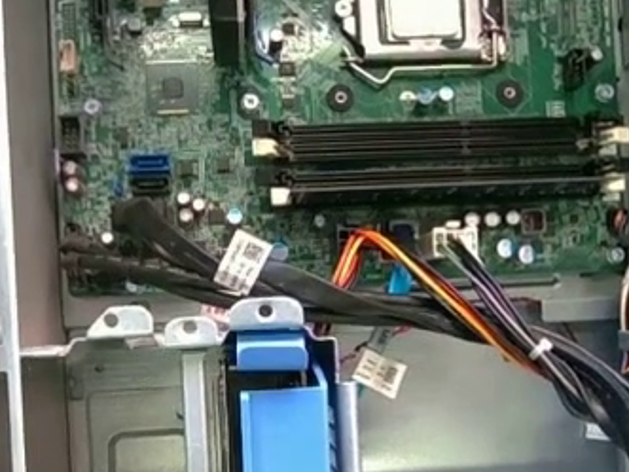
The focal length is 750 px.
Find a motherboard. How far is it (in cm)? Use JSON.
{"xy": [309, 50], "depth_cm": 32.4}
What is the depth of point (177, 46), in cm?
31.9
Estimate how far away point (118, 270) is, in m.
0.28
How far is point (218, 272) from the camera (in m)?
0.25
